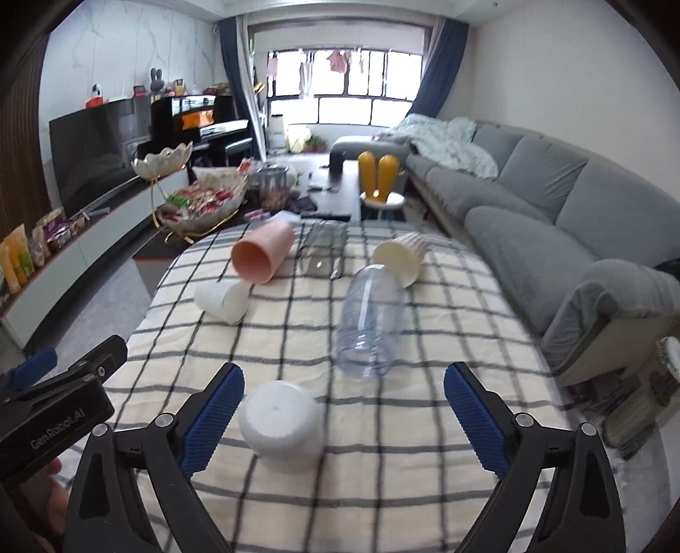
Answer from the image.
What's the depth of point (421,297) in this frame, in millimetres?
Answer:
374 mm
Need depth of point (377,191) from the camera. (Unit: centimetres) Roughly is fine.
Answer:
134 cm
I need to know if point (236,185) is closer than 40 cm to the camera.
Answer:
no
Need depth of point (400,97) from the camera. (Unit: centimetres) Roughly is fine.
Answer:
345 cm
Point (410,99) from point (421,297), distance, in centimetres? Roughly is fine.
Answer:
459 cm
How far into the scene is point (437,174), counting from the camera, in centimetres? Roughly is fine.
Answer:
147 cm
